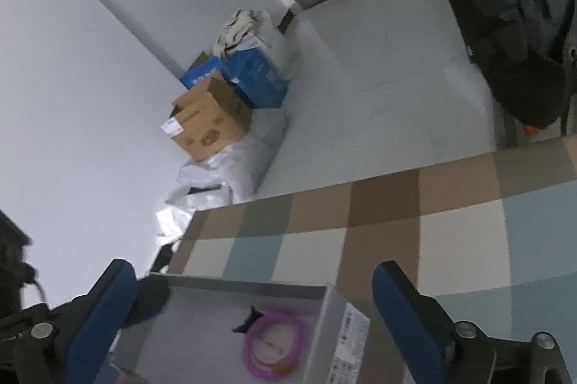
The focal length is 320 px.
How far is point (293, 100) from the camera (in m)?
1.382
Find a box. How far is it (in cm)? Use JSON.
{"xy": [208, 118], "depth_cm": 111.1}
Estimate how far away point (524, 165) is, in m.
0.163
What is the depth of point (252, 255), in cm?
29.5
